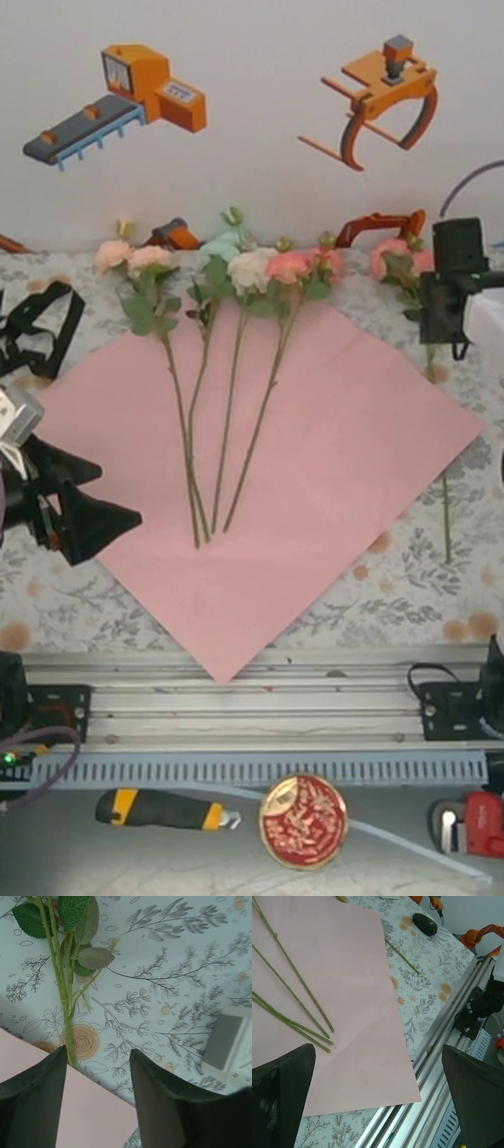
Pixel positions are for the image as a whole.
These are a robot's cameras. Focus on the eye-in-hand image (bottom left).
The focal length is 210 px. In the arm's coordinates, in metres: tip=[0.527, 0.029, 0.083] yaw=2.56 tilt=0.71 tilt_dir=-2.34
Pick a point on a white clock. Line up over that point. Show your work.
White clock: at (243, 1050)
Where the gripper would land: (88, 1032)
Error right in the picture ≈ 0.150 m
Error up in the picture ≈ -0.016 m
Picture right, in the arm's axes = (cos(yaw), sin(yaw)) = (cos(2.56), sin(2.56)) = (-0.836, 0.549)
Picture up, in the arm's axes = (-sin(yaw), cos(yaw)) = (-0.549, -0.836)
Move = error right × picture right + error up × picture up = 0.150 × (-0.836, 0.549) + (-0.016) × (-0.549, -0.836) = (-0.117, 0.096) m
Goal = tip + move = (0.527, 0.029) + (-0.117, 0.096) = (0.410, 0.125) m
Length of the move = √((-0.117)² + 0.096²) = 0.151 m
Lined up before moving (within 0.02 m)? 0.151 ≥ 0.02, so no
